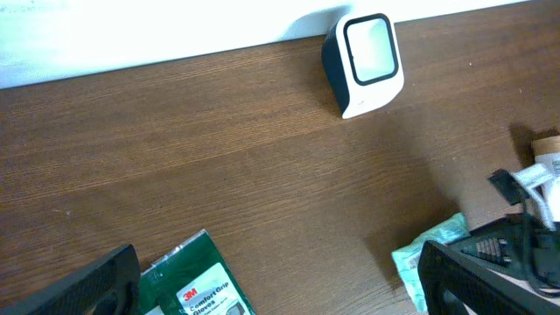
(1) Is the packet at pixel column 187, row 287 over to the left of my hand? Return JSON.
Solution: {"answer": true}
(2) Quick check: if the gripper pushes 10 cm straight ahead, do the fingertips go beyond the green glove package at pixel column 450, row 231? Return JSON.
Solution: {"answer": false}
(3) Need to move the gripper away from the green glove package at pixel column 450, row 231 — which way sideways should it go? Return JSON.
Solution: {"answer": "left"}
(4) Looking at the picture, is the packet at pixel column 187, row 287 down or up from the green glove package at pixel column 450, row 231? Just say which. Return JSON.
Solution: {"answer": "down"}
